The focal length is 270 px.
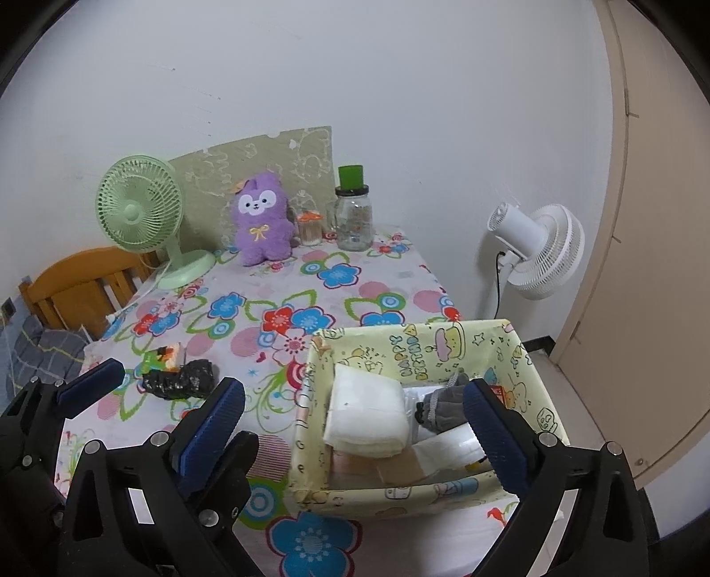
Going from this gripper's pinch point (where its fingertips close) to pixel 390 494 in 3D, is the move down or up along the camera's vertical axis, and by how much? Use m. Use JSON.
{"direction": "down", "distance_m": 0.073}

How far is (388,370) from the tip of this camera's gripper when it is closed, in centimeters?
14.9

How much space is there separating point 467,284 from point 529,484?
0.902 metres

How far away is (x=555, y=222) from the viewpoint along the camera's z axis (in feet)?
1.822

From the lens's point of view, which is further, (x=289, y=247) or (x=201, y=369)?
(x=289, y=247)

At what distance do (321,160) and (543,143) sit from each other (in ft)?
2.280

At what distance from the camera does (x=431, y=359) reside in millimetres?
264

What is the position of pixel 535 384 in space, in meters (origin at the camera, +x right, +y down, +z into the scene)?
(0.150, 0.066, 0.181)

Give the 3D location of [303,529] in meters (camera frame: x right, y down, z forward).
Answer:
(-0.044, 0.201, 0.180)

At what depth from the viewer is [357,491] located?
133mm

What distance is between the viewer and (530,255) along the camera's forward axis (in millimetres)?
611

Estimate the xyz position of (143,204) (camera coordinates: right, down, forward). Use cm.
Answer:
(-40.3, -19.2, 38.7)

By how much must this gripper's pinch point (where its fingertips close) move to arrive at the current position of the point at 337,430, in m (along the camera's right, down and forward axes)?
(-0.014, 0.065, 0.075)

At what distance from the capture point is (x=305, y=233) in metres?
0.626

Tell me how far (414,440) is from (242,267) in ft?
1.681

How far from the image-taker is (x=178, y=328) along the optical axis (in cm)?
42.2

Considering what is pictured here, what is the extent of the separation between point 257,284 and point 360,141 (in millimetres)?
423

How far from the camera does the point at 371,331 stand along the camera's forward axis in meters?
0.248

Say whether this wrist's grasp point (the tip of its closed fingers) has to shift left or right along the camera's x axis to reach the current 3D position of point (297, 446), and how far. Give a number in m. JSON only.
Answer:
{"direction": "left", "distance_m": 0.038}

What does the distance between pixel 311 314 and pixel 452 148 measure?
572 millimetres

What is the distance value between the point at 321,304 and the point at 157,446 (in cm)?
39.1

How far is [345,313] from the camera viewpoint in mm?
428

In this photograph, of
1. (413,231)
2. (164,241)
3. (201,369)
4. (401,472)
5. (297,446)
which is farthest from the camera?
(413,231)

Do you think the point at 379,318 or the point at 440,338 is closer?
the point at 440,338

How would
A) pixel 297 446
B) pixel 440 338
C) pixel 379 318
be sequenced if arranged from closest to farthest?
pixel 297 446 → pixel 440 338 → pixel 379 318

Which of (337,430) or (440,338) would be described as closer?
(337,430)

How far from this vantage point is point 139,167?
35.2 cm
